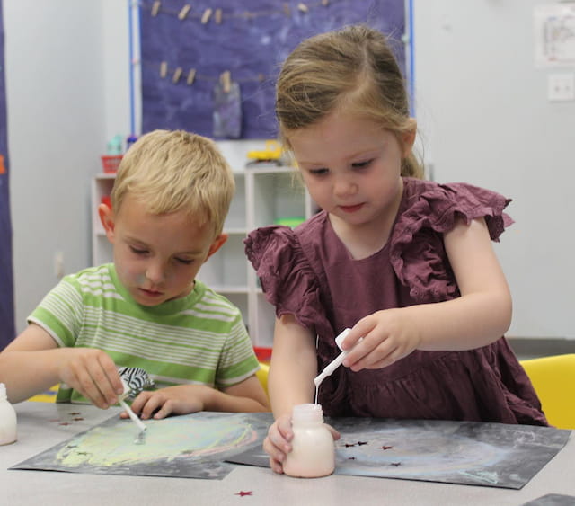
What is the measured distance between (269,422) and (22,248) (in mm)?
2868

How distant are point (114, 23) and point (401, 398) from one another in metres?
3.77

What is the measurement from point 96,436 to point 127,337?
1.19 ft

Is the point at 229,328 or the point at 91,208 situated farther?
the point at 91,208

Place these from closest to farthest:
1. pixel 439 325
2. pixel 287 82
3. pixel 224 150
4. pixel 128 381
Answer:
pixel 439 325 < pixel 287 82 < pixel 128 381 < pixel 224 150

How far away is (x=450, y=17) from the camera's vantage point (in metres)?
3.42

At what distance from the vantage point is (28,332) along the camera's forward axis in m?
1.20

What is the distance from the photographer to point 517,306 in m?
3.32

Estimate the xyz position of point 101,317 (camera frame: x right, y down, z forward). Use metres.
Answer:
(-0.31, 0.11, 1.28)

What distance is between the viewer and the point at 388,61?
39.3 inches

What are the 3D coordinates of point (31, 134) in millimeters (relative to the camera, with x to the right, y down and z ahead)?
(-1223, -567, 3652)

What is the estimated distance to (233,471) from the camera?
755mm

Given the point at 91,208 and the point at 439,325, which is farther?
the point at 91,208

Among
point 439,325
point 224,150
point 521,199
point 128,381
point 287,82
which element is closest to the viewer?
point 439,325

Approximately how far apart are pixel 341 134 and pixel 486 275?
0.81 ft

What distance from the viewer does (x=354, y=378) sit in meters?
1.06

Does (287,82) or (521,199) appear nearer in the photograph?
(287,82)

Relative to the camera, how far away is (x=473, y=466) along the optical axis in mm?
739

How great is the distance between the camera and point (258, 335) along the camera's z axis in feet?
12.3

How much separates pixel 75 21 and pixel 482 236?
357 cm

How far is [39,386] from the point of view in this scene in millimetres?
1094

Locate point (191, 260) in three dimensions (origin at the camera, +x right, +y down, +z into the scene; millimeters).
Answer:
(-149, 11, 1191)

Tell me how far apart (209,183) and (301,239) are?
0.20 m
